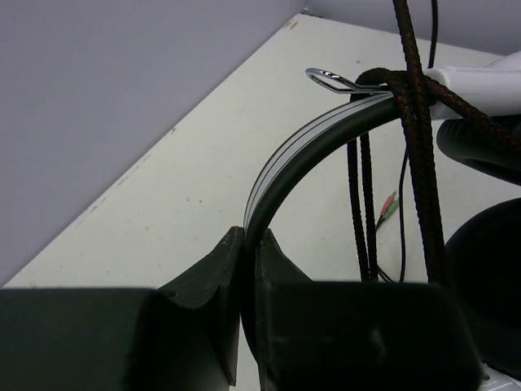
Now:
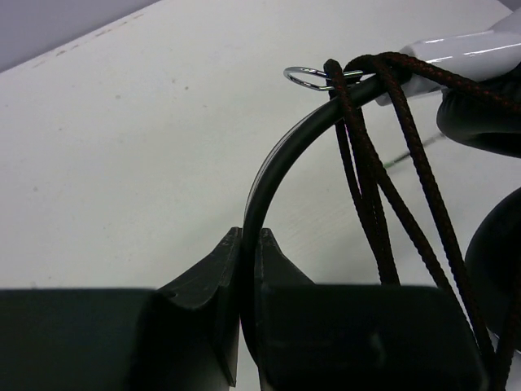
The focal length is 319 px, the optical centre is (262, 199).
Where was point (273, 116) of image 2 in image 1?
hidden
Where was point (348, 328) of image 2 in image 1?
on the gripper
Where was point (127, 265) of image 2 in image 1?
hidden
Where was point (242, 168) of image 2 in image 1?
hidden
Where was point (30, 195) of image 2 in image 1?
hidden
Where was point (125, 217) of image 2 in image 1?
hidden
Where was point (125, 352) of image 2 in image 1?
on the gripper
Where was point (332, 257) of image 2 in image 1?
hidden
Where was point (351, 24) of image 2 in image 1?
[317, 102]
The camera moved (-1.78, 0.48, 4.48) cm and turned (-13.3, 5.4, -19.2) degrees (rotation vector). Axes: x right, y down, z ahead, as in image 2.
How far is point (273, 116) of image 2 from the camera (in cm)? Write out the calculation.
Same point in image 1: hidden, so can't triangulate
Estimated depth ≈ 47.0 cm
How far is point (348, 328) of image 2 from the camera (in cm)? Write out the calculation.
Same point in image 1: it moves with the camera, so can't triangulate
Estimated depth ≈ 3.2 cm
